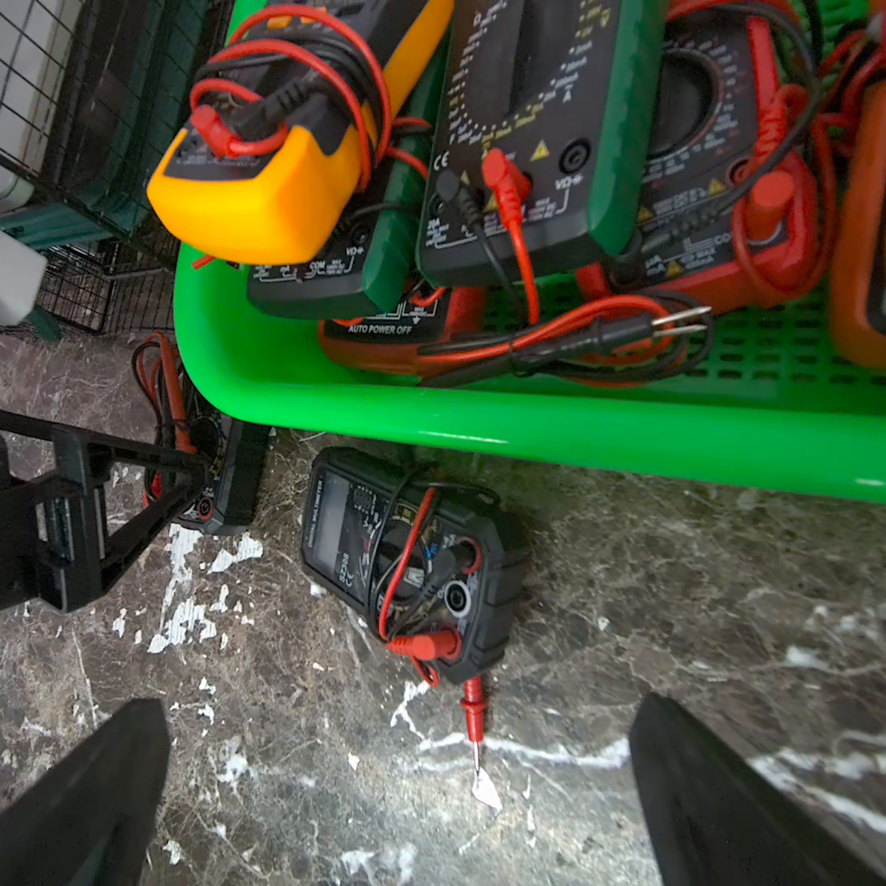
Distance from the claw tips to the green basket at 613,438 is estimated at 3.3 inches.
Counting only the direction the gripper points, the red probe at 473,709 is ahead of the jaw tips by 3.5 inches.
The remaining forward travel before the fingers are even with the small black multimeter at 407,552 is 3.8 inches.
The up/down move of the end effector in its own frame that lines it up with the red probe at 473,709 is 4.4 inches down.
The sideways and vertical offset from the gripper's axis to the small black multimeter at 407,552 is 0.1 inches to the right and 1.4 inches down.
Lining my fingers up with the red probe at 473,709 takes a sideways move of 1.3 inches to the right.
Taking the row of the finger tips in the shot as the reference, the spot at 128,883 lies below it.
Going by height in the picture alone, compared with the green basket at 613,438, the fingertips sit lower.
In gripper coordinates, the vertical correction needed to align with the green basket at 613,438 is 1.2 inches up.
